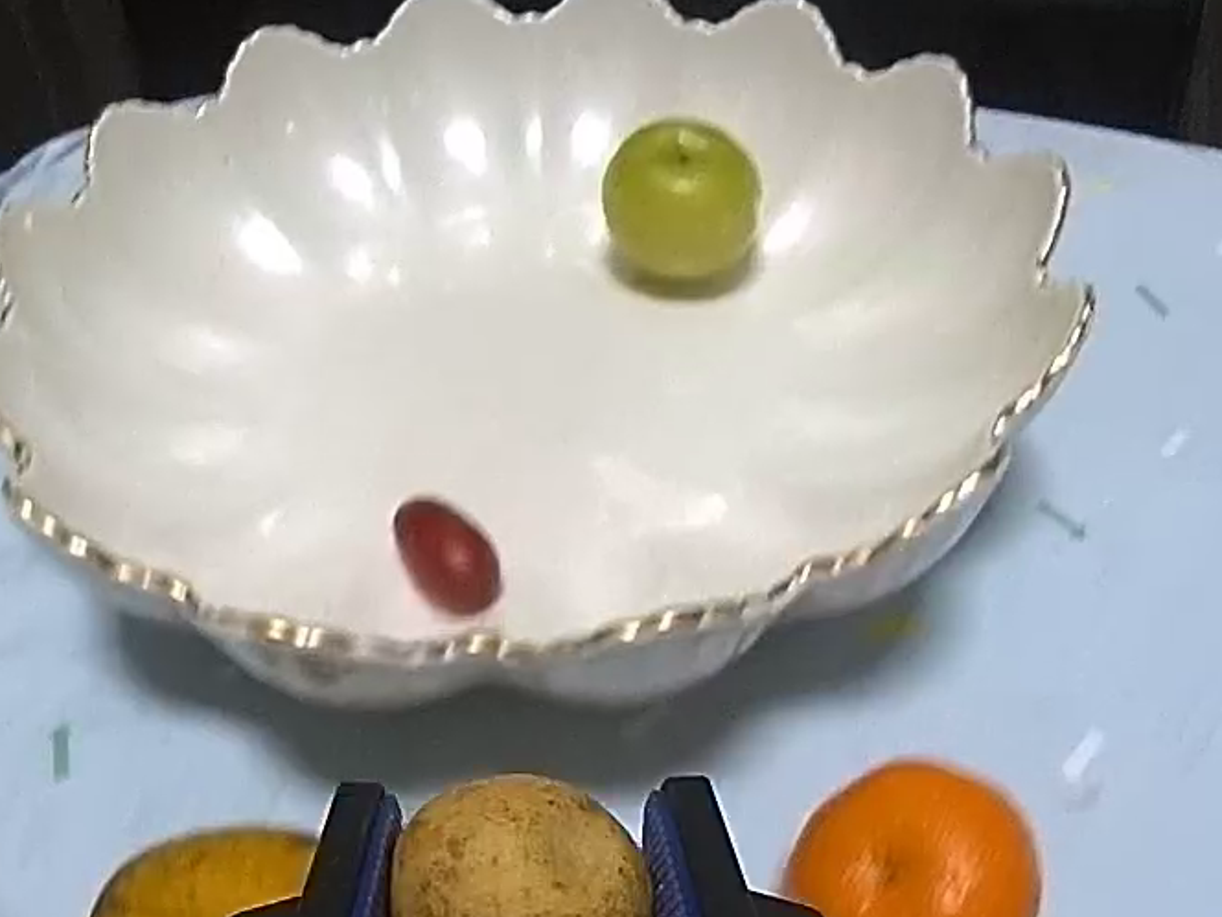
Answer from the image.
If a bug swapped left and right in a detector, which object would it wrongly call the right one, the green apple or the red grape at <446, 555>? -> the red grape
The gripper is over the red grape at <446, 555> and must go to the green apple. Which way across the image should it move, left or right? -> right
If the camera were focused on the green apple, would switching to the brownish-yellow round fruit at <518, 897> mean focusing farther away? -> no
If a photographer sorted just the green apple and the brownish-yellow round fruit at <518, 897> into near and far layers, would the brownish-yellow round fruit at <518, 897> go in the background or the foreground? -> the foreground
